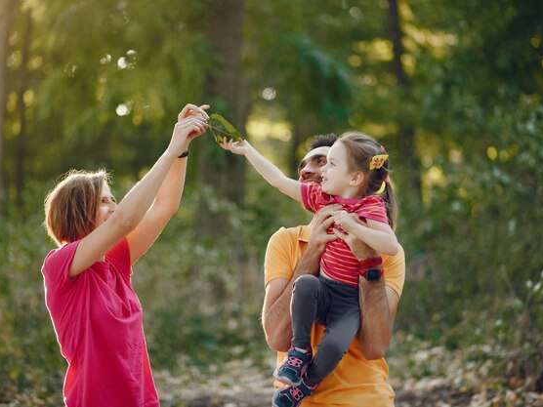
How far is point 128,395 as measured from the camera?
3200 millimetres

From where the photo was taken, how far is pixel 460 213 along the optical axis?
9.08m

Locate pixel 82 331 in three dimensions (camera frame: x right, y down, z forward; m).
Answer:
(-0.73, 0.49, 3.19)

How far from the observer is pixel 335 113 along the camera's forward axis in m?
12.4

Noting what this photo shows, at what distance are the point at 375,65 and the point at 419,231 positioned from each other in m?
9.23

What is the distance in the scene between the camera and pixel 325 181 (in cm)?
346

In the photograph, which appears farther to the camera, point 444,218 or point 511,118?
point 444,218

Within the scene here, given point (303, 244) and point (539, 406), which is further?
point (539, 406)

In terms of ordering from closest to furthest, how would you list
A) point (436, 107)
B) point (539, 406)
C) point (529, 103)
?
point (539, 406)
point (529, 103)
point (436, 107)

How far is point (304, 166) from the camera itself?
3.83 m

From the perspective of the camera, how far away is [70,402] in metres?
3.20

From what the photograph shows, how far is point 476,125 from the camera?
9763 mm

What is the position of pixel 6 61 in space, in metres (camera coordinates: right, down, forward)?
(-4.90, -2.62, 15.32)

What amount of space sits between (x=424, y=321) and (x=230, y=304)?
2141mm

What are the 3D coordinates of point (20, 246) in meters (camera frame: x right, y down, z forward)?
(-2.41, 0.41, 7.95)

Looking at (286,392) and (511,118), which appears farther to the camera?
(511,118)

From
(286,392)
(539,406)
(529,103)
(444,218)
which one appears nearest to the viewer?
(286,392)

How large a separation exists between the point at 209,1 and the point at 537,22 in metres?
4.18

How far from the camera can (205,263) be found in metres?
8.81

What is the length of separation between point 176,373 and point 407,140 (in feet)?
32.0

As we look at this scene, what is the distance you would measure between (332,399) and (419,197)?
9003mm

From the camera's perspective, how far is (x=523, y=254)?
24.8ft

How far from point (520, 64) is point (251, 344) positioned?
205 inches
